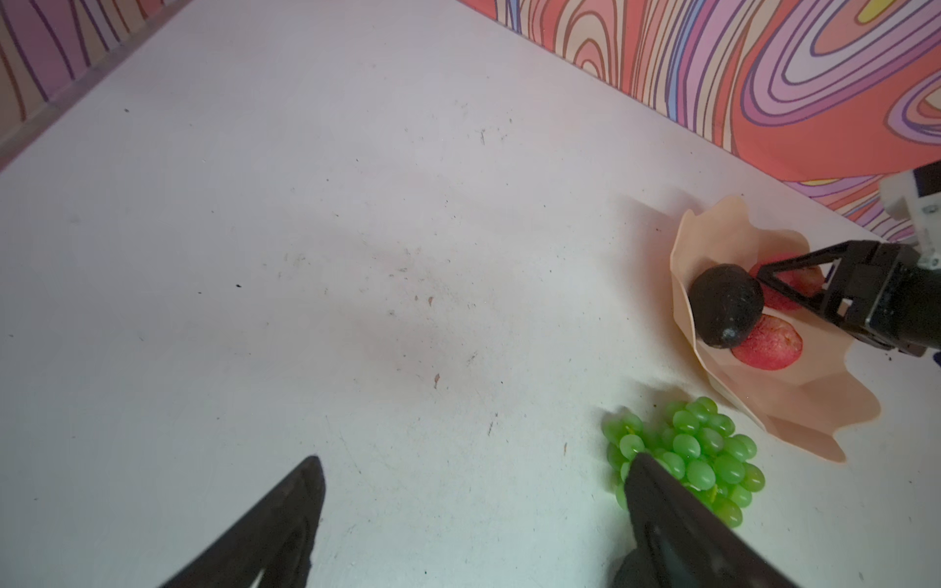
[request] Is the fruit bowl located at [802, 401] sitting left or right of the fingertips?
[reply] right
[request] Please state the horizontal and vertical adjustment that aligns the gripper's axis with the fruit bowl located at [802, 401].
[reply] right: 0.346 meters; down: 0.163 meters
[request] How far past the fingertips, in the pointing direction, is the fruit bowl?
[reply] 0.191 meters
